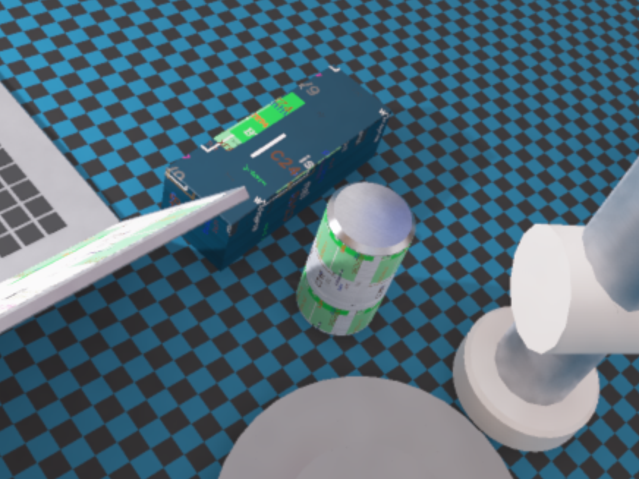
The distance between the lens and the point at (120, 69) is 32.0 inches.
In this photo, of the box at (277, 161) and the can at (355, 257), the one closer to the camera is the can.
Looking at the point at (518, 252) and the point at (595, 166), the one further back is the point at (595, 166).
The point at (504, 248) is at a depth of 31.0 inches.
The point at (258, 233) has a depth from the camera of 28.2 inches.
